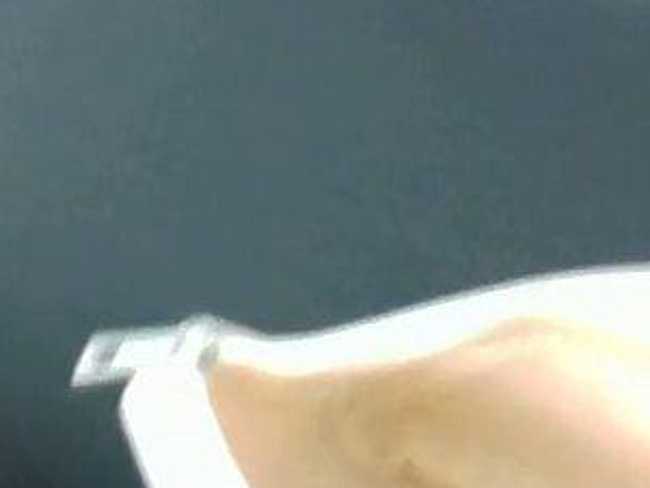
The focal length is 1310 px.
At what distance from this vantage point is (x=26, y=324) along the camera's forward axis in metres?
0.356

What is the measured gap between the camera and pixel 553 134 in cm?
34.7

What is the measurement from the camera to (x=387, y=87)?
0.367 meters

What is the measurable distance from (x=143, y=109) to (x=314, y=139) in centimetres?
5.5

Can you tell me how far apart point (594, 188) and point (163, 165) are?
119 millimetres

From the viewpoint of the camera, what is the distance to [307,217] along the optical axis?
1.155 ft

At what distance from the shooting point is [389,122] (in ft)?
1.185

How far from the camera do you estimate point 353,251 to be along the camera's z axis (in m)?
0.343

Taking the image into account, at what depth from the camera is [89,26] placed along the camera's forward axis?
40.6 centimetres

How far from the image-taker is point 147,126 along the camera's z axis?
14.98 inches

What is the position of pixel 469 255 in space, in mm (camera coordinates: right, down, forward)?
(36, 3, 335)

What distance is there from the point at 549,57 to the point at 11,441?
0.176 m

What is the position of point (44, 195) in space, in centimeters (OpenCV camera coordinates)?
(-8.2, -1.4, 37.8)

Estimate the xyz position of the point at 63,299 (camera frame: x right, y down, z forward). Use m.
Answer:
(-0.072, 0.015, 0.357)

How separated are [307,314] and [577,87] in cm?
9.3

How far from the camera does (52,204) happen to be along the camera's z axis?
37.5 cm

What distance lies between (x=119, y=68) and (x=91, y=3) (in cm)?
3.0

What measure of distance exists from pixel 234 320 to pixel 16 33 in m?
0.135
